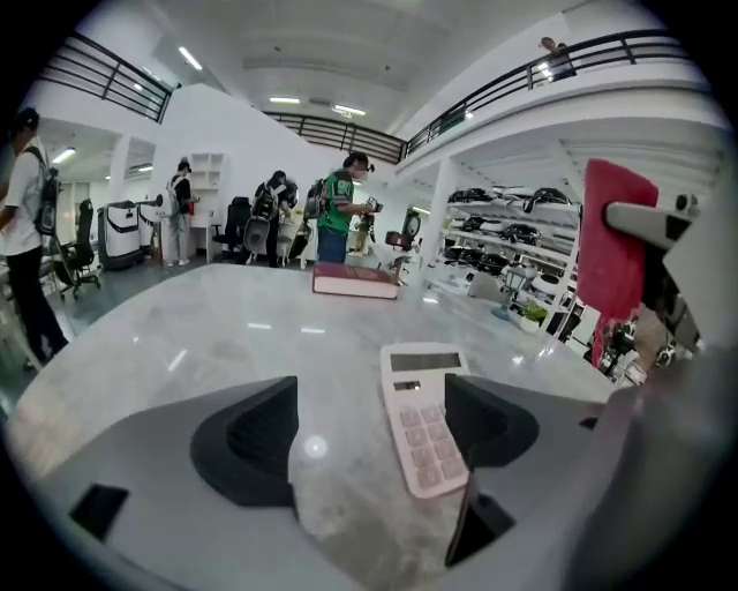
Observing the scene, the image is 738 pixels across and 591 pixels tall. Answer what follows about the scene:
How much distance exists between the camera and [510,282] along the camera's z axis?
1.613 feet

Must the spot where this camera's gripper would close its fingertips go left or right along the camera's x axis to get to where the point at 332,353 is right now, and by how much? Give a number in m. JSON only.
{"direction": "left", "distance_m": 0.062}

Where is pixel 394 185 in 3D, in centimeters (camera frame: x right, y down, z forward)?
(61.2, -305.1, 440.4)

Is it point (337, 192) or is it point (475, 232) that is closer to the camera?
point (337, 192)

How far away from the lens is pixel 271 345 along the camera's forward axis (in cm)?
20.3

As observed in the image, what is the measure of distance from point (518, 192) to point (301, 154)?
3.201 m

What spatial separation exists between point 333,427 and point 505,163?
357.1 centimetres

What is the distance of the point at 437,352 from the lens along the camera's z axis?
0.200 meters

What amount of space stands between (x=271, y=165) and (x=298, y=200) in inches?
30.84

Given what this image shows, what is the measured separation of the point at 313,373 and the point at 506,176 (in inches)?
157.02

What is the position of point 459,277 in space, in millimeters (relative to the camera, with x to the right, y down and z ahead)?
(1318, -241, 2482)

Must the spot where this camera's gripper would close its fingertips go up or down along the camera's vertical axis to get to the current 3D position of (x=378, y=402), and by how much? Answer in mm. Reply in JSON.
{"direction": "down", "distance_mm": 61}

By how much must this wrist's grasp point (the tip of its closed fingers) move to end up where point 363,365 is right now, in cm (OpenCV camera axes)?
(-2.0, 3.9, 10.3)

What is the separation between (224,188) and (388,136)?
4.107 m

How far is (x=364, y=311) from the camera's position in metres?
0.361

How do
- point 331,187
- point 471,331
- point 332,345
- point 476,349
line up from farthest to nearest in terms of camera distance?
1. point 331,187
2. point 471,331
3. point 476,349
4. point 332,345

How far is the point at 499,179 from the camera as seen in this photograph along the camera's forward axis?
8.454ft

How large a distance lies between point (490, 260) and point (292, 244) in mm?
2829

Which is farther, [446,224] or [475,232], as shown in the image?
[446,224]

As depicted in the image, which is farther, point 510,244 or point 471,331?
point 510,244

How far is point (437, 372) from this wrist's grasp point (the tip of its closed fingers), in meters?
0.104

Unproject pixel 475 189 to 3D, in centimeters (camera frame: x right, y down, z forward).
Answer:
(133.3, -134.9, 186.6)

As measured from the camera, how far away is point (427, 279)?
2.695 metres

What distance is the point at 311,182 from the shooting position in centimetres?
261.2

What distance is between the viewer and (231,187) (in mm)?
2153

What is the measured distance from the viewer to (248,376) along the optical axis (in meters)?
0.149

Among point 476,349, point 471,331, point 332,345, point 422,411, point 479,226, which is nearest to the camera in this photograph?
point 422,411
